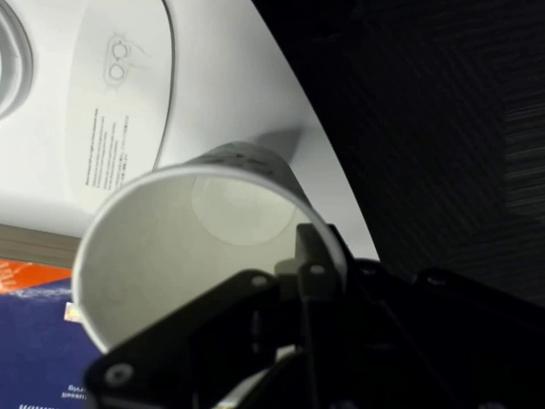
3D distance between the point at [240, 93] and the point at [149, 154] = 7.3 cm
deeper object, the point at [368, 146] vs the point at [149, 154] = the point at [368, 146]
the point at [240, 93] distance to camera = 26.8 cm
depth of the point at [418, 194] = 111.8 cm
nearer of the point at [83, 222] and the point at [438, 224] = the point at [83, 222]
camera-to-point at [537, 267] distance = 120.5 cm
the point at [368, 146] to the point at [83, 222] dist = 88.2 cm
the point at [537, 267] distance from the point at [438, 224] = 31.5 cm
